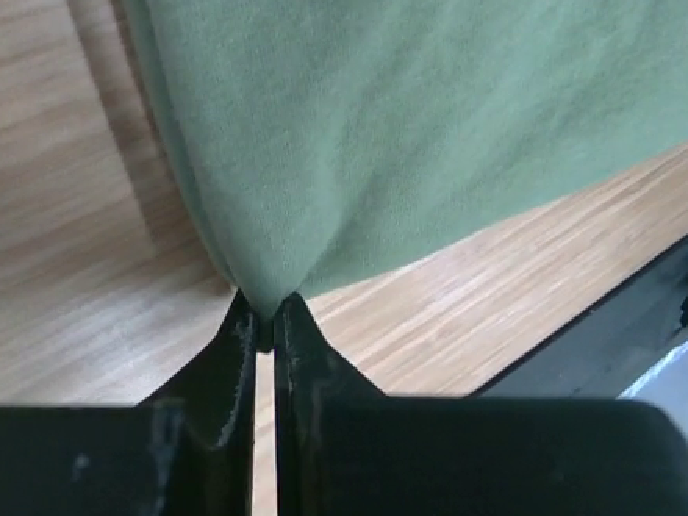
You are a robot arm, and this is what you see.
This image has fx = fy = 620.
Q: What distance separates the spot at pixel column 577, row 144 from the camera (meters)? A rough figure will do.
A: Looks like 0.20 m.
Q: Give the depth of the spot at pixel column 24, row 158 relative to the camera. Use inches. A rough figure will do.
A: Estimated at 4 in.
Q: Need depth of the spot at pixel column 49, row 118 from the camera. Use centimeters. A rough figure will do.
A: The spot at pixel column 49, row 118 sits about 10 cm away.
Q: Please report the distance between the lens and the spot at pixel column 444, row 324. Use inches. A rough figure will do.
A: Somewhere near 9 in.
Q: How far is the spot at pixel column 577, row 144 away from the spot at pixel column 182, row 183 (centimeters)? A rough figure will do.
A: Estimated: 13 cm.
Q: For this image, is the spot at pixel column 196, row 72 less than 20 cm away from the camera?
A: yes
